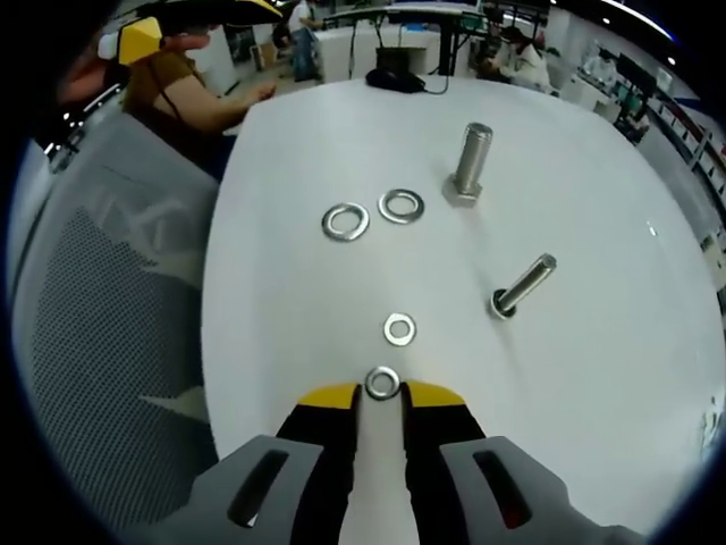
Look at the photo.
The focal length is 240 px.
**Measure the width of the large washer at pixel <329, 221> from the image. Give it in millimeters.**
about 35 mm

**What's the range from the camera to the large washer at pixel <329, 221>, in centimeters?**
about 17.7 cm

